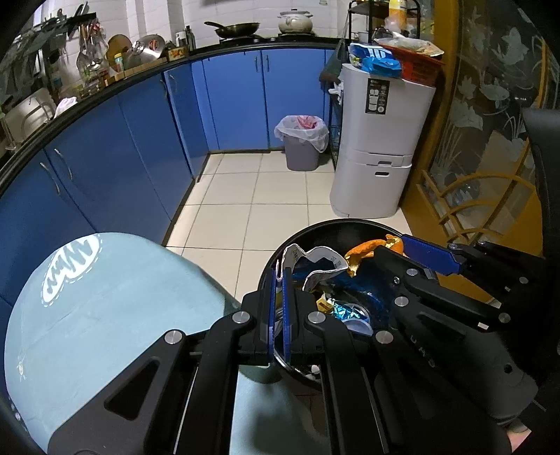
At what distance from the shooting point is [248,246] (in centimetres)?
97.0

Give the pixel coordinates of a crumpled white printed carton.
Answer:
(314,258)

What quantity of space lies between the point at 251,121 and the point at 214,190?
53.0 cm

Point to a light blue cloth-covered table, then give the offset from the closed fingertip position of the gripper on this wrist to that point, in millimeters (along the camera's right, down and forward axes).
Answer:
(104, 308), offset (-201, 61, 43)

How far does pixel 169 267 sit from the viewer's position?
216 mm

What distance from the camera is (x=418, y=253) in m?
0.135

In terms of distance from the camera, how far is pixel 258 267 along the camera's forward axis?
35.24 inches

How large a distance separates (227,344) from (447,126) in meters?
0.973

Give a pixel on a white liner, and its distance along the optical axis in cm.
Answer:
(316, 139), 115.1 cm

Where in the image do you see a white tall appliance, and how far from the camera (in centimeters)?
[381,139], 72.5 centimeters

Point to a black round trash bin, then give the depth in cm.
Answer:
(350,225), 28.7 cm

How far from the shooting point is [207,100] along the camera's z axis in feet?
3.950

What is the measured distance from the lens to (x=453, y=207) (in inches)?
25.14

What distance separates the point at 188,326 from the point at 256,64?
1349mm

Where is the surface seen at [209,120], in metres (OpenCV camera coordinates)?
(-0.486, -0.728, 1.325)

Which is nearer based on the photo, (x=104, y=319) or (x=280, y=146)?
(x=104, y=319)

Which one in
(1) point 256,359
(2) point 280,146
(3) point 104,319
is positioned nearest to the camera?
(1) point 256,359

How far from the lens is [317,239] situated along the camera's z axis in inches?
11.46

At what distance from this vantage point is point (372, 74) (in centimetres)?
52.3

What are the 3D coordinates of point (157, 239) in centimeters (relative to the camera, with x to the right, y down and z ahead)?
(-58.1, 7.0, 90.8)

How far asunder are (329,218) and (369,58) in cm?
76.3

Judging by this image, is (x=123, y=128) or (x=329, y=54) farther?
(x=329, y=54)
